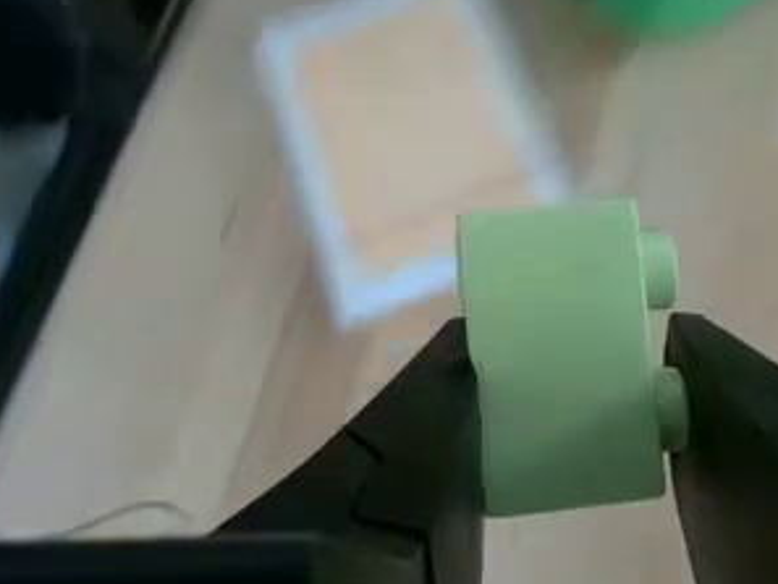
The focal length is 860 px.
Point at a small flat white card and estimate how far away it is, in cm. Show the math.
Position in the image: (404, 127)
Edges: (292, 183), (532, 92)
Size in pixels = sqrt((532 - 292)^2 + (183 - 92)^2) = 257 px
Real size: about 7.0 cm
Depth = focal length * real size / size in pixels = 860 * 7.0 / 257 = 23.4 cm
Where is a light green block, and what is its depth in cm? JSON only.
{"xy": [564, 391], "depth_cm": 8.8}
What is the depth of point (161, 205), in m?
0.254
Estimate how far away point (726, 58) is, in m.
0.250
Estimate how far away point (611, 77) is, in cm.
25.2
